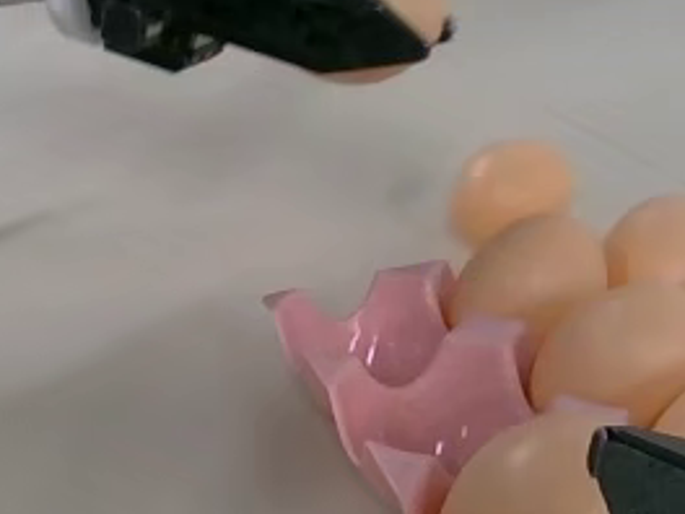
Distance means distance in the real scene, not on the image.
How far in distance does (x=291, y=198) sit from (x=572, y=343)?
193 millimetres

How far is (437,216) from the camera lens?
415 millimetres

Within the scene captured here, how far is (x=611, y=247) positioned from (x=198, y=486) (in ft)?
0.441

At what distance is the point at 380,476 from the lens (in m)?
0.240

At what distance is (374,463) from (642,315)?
0.075m

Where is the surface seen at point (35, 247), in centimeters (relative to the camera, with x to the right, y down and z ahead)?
(-12.0, -0.4, 38.8)

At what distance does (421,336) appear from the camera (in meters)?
0.291

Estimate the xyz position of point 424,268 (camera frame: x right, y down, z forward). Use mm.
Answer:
(23, 4, 305)

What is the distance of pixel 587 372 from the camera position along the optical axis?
24.9 centimetres

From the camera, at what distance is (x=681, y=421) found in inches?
8.91

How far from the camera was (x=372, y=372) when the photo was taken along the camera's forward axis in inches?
11.30

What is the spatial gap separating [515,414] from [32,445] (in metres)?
0.133

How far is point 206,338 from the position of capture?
332 millimetres

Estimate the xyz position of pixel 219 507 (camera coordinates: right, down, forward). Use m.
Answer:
(-0.032, 0.065, 0.259)

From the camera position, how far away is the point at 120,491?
0.862 ft

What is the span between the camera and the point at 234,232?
1.317ft

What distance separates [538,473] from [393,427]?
0.208 feet
